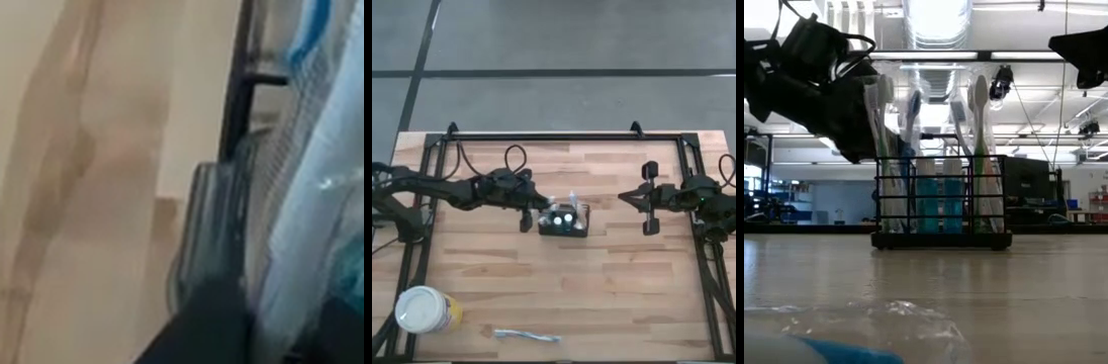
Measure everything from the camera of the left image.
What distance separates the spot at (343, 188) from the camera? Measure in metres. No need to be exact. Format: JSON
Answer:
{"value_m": 0.09}
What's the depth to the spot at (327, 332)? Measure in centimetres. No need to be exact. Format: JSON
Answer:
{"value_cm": 9}
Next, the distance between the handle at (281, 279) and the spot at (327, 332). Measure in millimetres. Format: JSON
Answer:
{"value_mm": 8}
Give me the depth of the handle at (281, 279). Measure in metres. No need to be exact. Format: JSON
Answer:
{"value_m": 0.09}
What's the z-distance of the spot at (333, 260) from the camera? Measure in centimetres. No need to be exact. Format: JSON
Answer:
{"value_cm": 9}
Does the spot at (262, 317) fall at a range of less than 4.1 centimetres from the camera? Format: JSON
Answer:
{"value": false}
